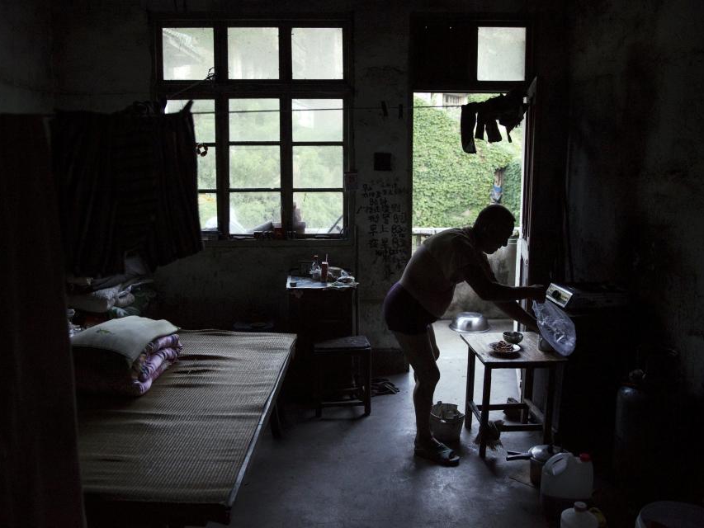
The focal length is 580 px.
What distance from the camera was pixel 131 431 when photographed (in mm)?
2888

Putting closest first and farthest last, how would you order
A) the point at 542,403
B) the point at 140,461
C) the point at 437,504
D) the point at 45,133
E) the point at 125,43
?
1. the point at 45,133
2. the point at 140,461
3. the point at 437,504
4. the point at 542,403
5. the point at 125,43

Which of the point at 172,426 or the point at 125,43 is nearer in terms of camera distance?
the point at 172,426

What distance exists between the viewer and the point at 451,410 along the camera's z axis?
434cm

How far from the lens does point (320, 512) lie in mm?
3440

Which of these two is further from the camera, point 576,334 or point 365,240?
point 365,240

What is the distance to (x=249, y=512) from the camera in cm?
343

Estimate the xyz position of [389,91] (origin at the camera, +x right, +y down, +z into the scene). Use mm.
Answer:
(358, -1656, 5611)

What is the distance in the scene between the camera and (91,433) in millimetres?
2867

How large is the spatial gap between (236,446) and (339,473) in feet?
4.39

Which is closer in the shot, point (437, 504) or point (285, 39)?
point (437, 504)

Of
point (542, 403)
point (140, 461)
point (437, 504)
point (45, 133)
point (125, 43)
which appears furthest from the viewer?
point (125, 43)

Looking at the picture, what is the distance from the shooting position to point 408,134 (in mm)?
5681

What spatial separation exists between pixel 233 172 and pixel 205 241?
2.39 feet

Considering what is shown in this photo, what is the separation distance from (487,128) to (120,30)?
356 cm

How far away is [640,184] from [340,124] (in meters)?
2.84

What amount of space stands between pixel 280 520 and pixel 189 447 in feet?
3.10

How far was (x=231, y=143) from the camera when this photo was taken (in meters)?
5.73

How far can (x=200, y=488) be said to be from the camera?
2406 millimetres

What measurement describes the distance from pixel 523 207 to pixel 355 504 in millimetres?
3040

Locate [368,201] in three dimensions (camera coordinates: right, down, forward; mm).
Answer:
(163, -613, 5736)

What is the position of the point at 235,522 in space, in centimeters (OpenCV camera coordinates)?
(-66, 147, 334)

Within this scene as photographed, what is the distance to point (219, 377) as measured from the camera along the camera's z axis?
11.9ft
